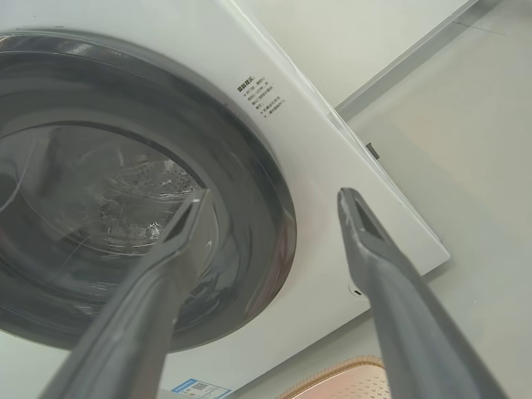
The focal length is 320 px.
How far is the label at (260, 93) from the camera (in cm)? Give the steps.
Actual span ≈ 4.7 cm
Opposite edges: (247, 79), (276, 110)
Apparent span = √((276 - 247)² + (110 - 79)²) = 42 px
Distance = focal length × actual span / apparent span = 320 × 4.7 / 42 = 35.8 cm
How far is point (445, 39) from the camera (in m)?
1.010
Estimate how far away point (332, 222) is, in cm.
47.3
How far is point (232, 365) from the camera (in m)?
0.639
